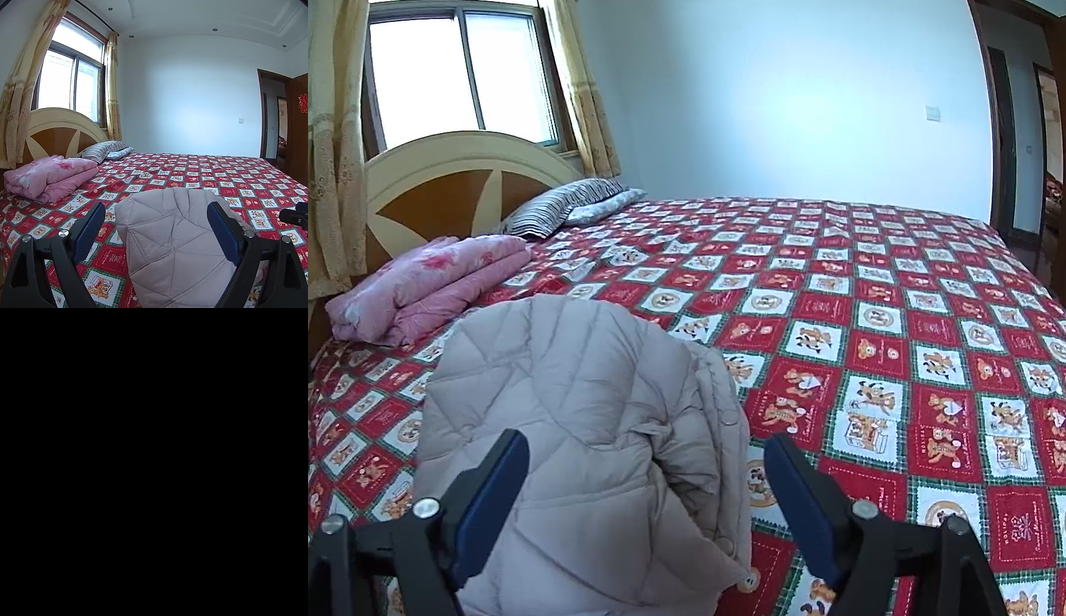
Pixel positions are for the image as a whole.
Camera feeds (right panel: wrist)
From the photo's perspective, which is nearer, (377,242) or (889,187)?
(377,242)

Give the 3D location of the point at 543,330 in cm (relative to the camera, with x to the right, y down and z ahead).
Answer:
(-12.1, 1.8, 28.8)

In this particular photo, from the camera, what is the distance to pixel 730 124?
86.51 inches

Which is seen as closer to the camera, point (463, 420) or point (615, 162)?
point (463, 420)

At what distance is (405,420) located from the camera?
40.0cm

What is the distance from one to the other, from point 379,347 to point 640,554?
87.4 centimetres

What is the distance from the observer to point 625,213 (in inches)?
61.02

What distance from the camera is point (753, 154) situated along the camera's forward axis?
2.24 metres

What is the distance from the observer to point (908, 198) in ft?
6.36

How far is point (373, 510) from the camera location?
247 mm

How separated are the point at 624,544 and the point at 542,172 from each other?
186.2 centimetres

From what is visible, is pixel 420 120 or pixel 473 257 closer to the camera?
pixel 473 257

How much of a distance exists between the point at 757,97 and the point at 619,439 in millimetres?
2401

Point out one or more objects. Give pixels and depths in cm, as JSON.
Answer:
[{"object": "bed", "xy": [949, 350], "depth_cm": 43.0}]

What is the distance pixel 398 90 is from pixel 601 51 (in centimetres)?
150.0

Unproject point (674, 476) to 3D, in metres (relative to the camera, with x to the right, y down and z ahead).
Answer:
(-0.006, 0.105, 0.208)

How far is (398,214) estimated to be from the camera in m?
1.01

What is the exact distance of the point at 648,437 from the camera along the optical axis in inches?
8.55
